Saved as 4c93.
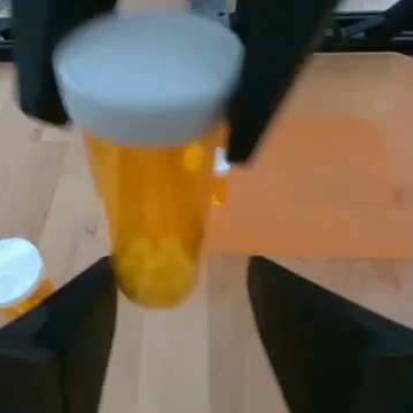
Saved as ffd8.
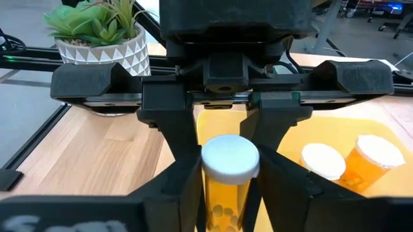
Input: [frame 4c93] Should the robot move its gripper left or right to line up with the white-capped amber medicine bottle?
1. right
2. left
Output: 2
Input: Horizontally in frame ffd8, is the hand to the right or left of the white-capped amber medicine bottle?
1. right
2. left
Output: 2
